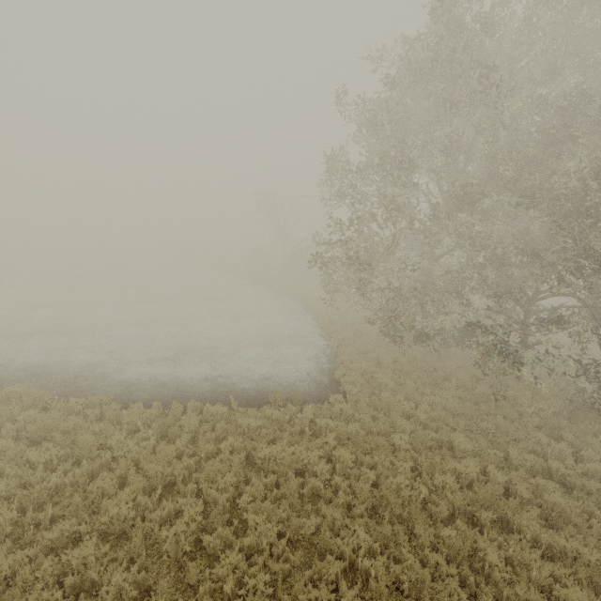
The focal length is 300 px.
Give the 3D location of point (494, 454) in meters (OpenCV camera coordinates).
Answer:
(5.59, 4.42, 8.66)

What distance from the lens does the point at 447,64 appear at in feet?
33.6

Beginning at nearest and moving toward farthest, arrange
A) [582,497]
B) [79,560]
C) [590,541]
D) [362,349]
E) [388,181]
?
[79,560] < [590,541] < [582,497] < [388,181] < [362,349]

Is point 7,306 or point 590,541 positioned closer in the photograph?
point 590,541

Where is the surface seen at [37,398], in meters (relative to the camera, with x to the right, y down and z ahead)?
(-7.68, 2.86, 8.77)

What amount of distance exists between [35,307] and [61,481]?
56.4ft

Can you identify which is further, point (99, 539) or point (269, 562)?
point (99, 539)

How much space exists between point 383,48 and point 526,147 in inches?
310

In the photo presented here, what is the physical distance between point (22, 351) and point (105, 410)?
7.07 meters

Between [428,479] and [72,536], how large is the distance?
7664 mm

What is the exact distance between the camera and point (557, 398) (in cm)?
1207

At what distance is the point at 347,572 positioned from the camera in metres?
5.50

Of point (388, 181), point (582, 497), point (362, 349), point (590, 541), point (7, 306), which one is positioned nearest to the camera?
point (590, 541)

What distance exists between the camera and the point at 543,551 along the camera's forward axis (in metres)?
6.26

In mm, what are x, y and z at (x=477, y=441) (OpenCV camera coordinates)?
(5380, 4295, 9133)

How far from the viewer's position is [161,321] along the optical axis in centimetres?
1886

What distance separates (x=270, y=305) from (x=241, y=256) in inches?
1272

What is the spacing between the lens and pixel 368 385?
12.5m

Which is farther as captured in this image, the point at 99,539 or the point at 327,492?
the point at 327,492

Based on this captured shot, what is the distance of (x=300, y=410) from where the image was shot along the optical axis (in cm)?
1038

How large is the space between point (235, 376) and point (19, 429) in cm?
655

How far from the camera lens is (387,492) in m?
6.58
